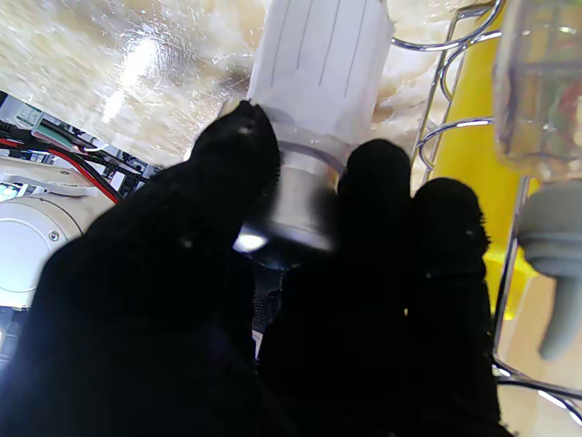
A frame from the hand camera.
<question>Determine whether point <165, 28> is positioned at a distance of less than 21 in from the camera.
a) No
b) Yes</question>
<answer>b</answer>
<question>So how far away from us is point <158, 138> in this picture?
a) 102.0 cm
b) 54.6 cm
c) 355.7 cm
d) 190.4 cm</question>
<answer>b</answer>
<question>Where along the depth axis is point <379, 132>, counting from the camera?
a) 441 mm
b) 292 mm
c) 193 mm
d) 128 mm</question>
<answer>b</answer>
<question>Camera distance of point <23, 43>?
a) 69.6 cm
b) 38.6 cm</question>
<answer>b</answer>
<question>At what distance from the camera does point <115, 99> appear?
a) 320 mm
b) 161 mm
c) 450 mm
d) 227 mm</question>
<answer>c</answer>
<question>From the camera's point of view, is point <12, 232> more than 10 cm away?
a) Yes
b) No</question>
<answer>a</answer>
